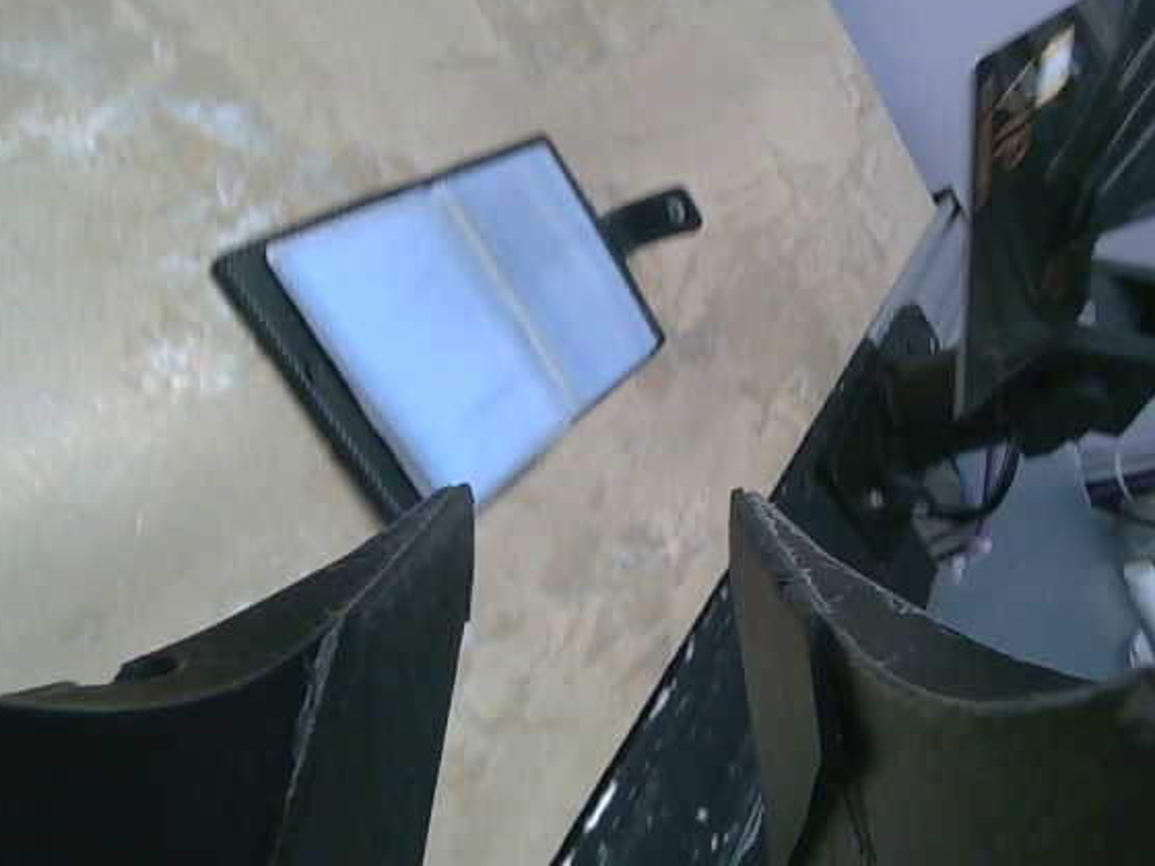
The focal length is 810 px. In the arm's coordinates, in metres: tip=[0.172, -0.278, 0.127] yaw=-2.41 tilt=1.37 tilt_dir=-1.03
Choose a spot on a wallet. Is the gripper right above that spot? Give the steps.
Wallet: at (456, 318)
Going straight down, the gripper lands at: (336, 597)
Error right in the image ≈ 0.021 m
Error up in the image ≈ 0.092 m
Image right, in the arm's axes = (cos(yaw), sin(yaw)) = (cos(-2.41), sin(-2.41)) = (-0.744, -0.668)
Image up, in the arm's axes = (-sin(yaw), cos(yaw)) = (0.668, -0.744)
Move = error right × image right + error up × image up = 0.021 × (-0.744, -0.668) + 0.092 × (0.668, -0.744) = (0.046, -0.082) m
New position = tip + move = (0.172, -0.278) + (0.046, -0.082) = (0.218, -0.360) m
Distance to move = √(0.046² + (-0.082)²) = 0.094 m
Lined up (within 0.02 m)? 0.094 ≥ 0.02, so no
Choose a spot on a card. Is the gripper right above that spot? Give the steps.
Card: at (1032, 165)
Going straight down, the gripper lands at: (336, 597)
Error right in the image ≈ 0.058 m
Error up in the image ≈ 0.071 m
Image right, in the arm's axes = (cos(yaw), sin(yaw)) = (cos(-2.41), sin(-2.41)) = (-0.744, -0.668)
Image up, in the arm's axes = (-sin(yaw), cos(yaw)) = (0.668, -0.744)
Move = error right × image right + error up × image up = 0.058 × (-0.744, -0.668) + 0.071 × (0.668, -0.744) = (0.004, -0.092) m
New position = tip + move = (0.172, -0.278) + (0.004, -0.092) = (0.176, -0.370) m
Distance to move = √(0.004² + (-0.092)²) = 0.092 m
Lined up (within 0.02 m)? 0.092 ≥ 0.02, so no
